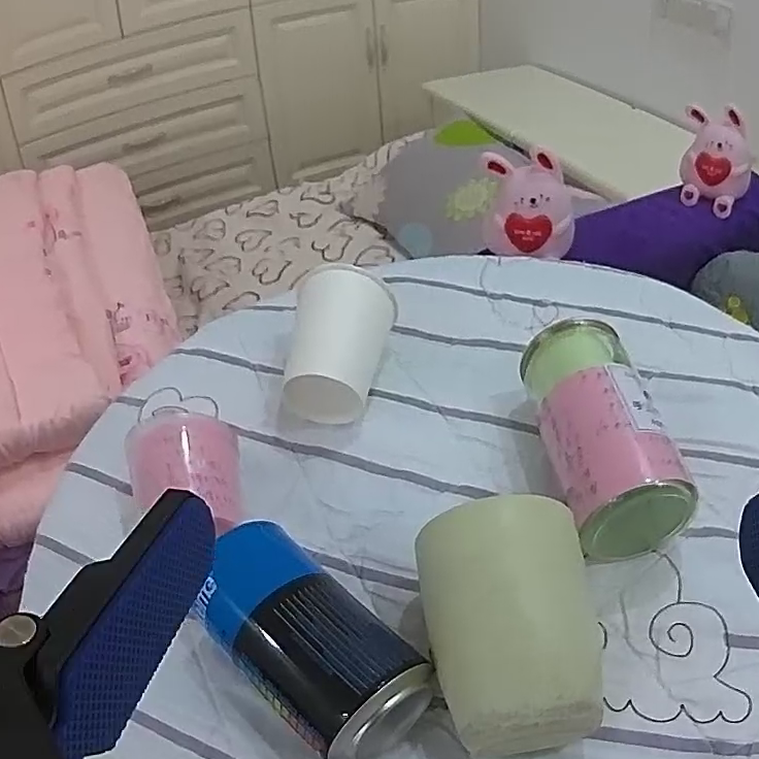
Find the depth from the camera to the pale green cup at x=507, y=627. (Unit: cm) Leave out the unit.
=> 22.9
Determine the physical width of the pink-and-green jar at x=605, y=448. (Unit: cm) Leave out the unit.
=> 6.4
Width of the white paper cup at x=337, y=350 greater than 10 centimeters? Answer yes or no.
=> No.
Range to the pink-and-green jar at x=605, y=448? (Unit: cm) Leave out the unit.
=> 30.8
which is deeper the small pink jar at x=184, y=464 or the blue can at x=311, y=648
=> small pink jar
